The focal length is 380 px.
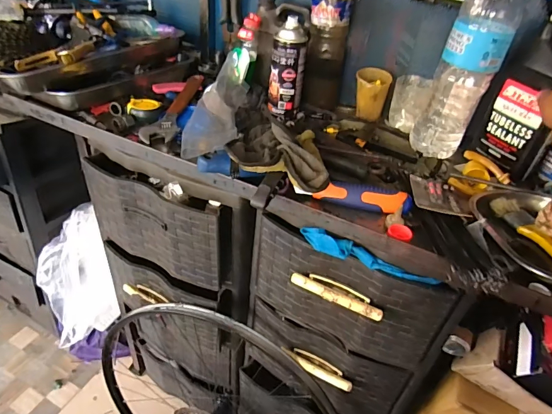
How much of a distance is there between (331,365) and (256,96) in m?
0.544

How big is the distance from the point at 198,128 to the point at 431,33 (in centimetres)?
47.5

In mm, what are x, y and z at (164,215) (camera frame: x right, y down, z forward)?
(-190, 15, 644)

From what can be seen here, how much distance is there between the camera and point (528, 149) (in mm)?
602

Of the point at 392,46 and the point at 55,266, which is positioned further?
the point at 55,266

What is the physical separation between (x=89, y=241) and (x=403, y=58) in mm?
873

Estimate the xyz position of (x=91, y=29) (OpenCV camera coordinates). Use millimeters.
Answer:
(-362, -347, 740)

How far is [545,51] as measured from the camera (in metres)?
0.556

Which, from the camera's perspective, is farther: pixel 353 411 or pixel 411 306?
pixel 353 411

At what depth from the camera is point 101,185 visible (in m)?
0.692

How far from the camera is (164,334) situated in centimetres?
95.8

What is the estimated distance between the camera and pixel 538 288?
434 millimetres

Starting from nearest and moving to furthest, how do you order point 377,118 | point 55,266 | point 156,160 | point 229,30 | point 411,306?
point 411,306, point 156,160, point 377,118, point 229,30, point 55,266

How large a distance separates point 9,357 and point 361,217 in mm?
1263

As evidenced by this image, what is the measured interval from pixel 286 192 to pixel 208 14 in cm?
57.3

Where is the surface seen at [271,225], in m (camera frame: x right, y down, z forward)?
(-0.006, 0.028, 0.580)

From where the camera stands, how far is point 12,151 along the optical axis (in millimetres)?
885

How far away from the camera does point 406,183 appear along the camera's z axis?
59.5cm

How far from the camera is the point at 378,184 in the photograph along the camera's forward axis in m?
0.590

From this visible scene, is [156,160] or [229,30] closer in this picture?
[156,160]

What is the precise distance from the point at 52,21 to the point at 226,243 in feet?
2.037

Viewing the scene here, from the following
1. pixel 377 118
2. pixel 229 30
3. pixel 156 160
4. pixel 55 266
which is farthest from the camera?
pixel 55 266

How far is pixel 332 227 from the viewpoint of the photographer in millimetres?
503
